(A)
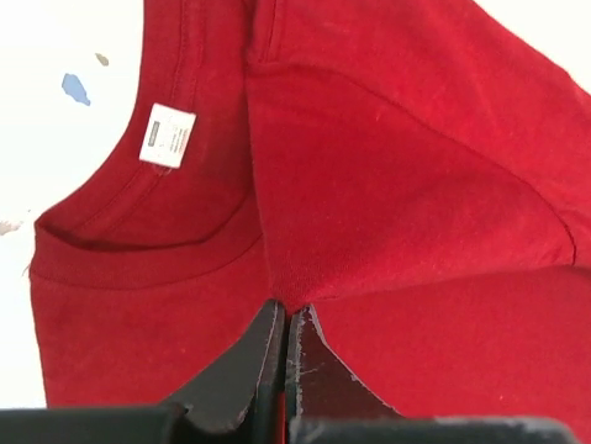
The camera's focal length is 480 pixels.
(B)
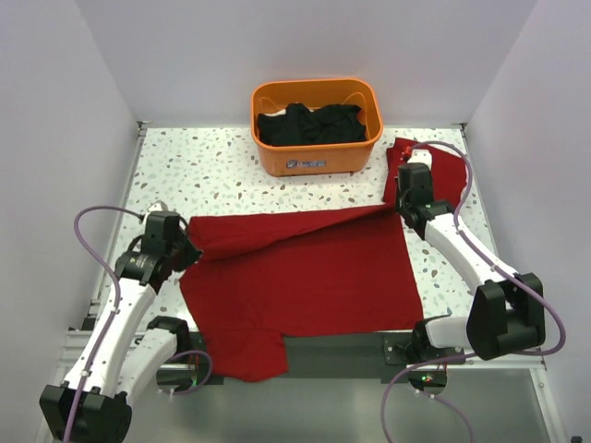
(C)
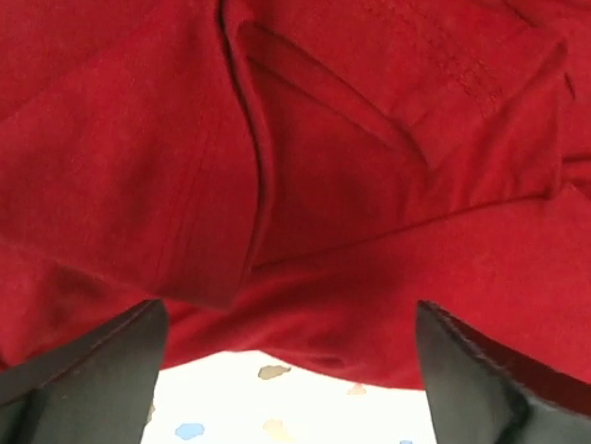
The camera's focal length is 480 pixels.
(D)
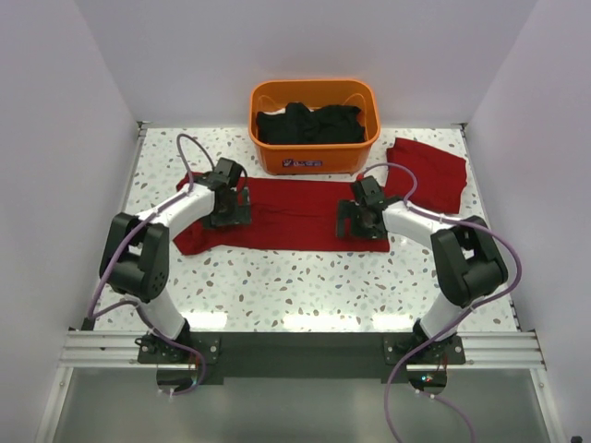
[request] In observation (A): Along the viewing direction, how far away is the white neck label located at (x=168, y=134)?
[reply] Depth: 228 mm.
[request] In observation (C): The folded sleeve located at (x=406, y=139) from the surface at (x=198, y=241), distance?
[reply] Roughly 70 mm in a straight line.
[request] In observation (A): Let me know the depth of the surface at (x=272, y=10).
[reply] Maybe 226 mm.
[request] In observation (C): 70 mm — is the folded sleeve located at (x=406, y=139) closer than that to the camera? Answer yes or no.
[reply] no
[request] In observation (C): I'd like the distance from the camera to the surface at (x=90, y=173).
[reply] That's 133 mm.
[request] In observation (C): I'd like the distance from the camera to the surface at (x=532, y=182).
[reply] 157 mm from the camera.
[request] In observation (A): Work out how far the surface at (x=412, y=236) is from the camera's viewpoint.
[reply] It's about 251 mm away.
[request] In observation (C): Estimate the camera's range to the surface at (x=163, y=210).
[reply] 140 mm.
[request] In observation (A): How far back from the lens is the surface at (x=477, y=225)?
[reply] Depth: 266 mm.
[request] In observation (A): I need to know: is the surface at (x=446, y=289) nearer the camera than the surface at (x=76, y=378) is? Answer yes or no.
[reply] no
